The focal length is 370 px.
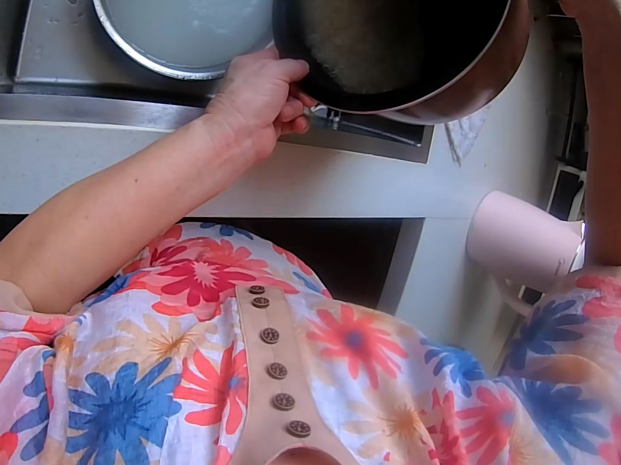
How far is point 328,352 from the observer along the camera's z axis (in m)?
0.219

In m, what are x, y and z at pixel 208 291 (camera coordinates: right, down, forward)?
(-0.076, 0.046, 0.271)

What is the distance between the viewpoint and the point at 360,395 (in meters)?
0.194

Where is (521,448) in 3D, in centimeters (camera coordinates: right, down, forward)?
(11.3, 11.1, 14.4)

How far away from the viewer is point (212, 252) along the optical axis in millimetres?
333

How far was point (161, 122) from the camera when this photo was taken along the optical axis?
0.303 meters

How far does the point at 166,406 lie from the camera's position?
14.3 cm

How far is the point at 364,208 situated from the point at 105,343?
14.83 inches

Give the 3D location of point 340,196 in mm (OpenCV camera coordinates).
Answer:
(37, -44, 455)

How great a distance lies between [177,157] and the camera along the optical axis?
0.733ft

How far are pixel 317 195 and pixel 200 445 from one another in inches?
12.90

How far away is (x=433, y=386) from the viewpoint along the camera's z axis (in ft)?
0.647

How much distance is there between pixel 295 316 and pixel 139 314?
0.320 feet

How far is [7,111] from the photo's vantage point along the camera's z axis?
0.232 metres

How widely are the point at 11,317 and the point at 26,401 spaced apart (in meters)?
0.054

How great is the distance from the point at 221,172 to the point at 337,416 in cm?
17.3

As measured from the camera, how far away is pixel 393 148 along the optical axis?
1.561ft

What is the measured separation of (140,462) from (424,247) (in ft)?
1.797
